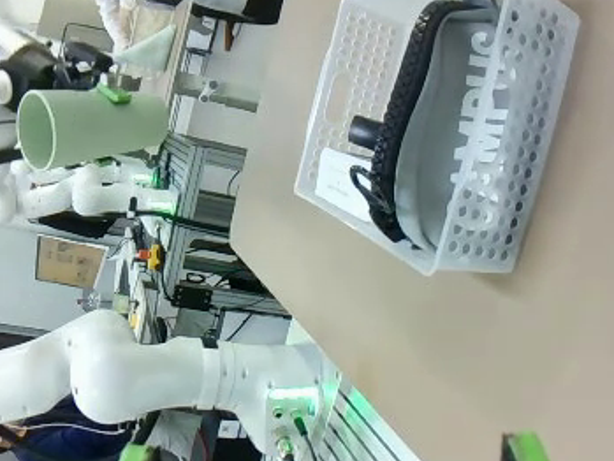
- Distance (the spot at (343, 370), the spot at (51, 62)) (centimetres): 49.2
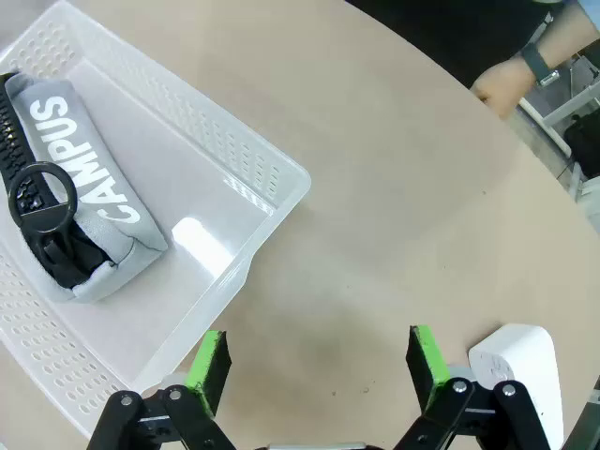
- Distance (the spot at (9, 227), the spot at (435, 174)) (centimetres): 40.2
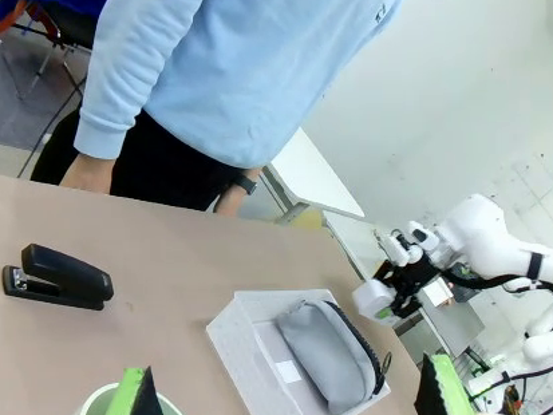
- Distance (the spot at (70, 15), the spot at (35, 208)) (centimetres): 170.7
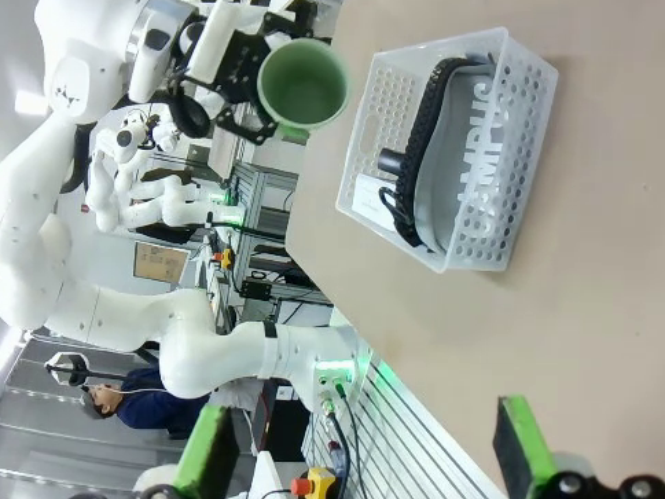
- Distance (the spot at (447, 316), the spot at (515, 371)) (centimetres): 12.3
